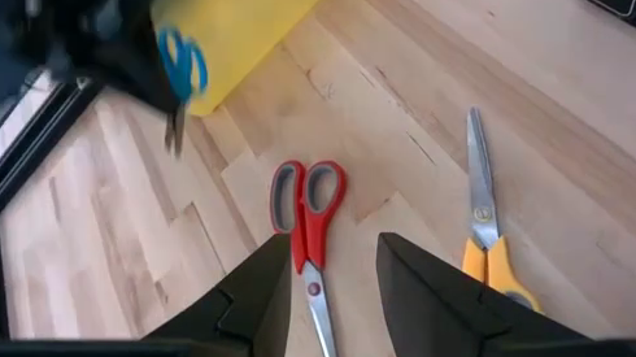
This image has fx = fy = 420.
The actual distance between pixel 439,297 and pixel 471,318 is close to 0.8cm.
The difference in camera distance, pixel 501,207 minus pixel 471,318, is 22.8cm.
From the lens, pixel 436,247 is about 30.7cm away.
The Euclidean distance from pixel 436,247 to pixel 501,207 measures 5.2cm.
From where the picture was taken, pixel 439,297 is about 7.2cm away.
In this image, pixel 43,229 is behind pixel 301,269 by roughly 23.1cm.
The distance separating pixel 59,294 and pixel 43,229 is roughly 11.5cm.
